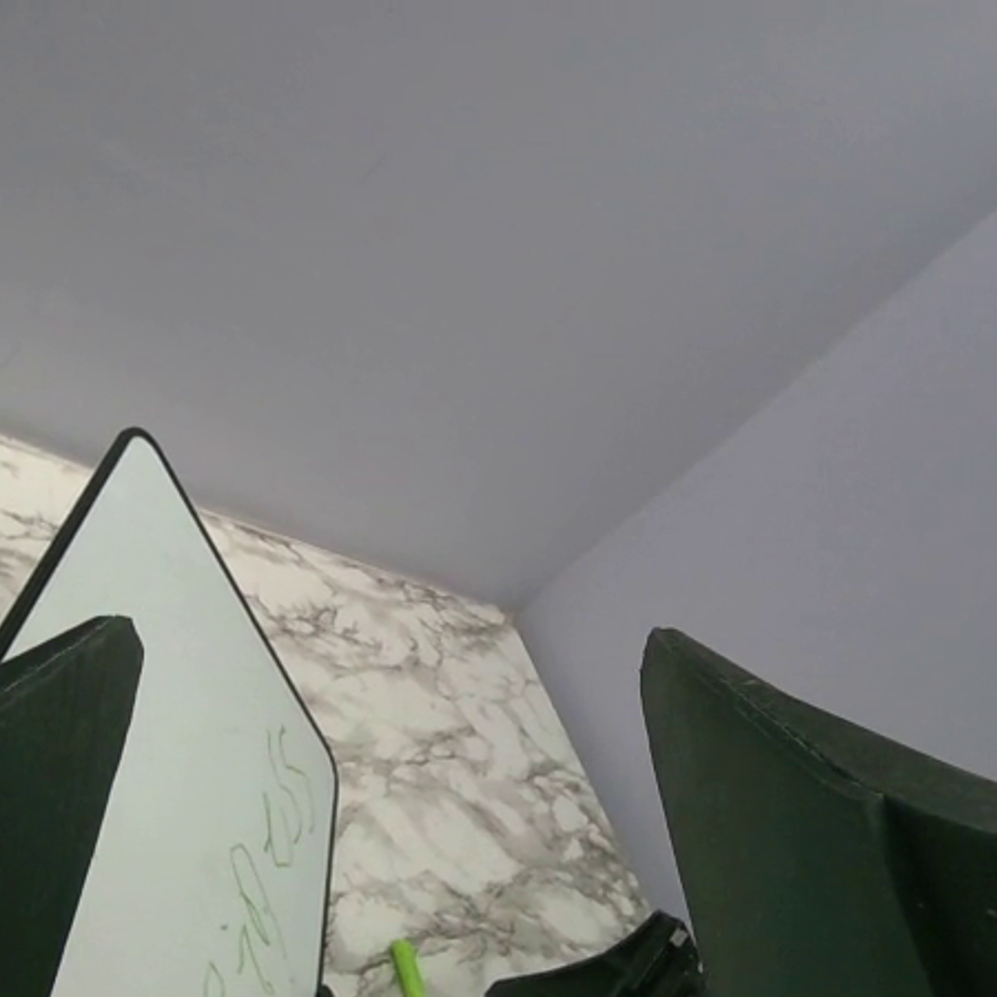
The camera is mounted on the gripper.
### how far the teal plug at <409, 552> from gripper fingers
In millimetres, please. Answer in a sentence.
I don't see the teal plug anywhere in the frame.

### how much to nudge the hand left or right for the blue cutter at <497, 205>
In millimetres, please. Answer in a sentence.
I'd need a view that shows the blue cutter, and this one doesn't.

